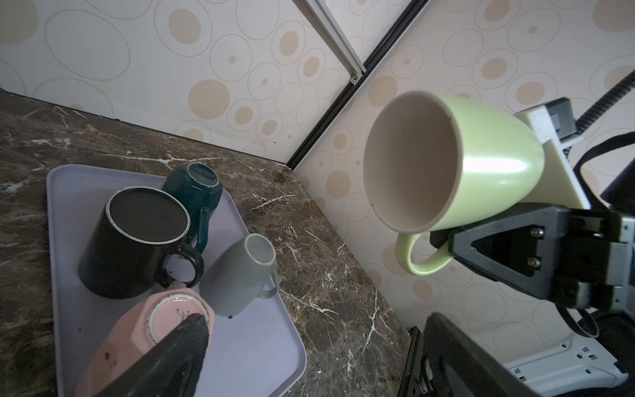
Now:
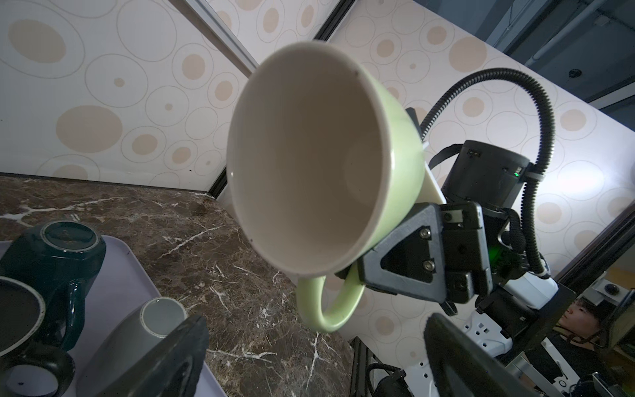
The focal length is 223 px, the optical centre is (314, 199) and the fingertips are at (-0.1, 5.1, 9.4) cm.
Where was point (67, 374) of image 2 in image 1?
[200, 270]
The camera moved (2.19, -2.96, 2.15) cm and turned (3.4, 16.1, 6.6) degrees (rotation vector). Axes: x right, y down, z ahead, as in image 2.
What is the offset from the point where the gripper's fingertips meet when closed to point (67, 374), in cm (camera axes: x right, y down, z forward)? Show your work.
Same point in image 1: (200, 270)
Lens distortion: small, but non-square pixels can throw off triangulation
Estimated depth ~ 19.6 cm
Right of the camera ~ -21.9 cm
Down from the camera ~ 14.5 cm
From the fingertips = (right, down, depth) - fingertips = (-21.9, 14.5, 19.6) - (-0.1, 5.1, 9.4) = (-21.8, 9.4, 10.2) cm
Between the fingers? no
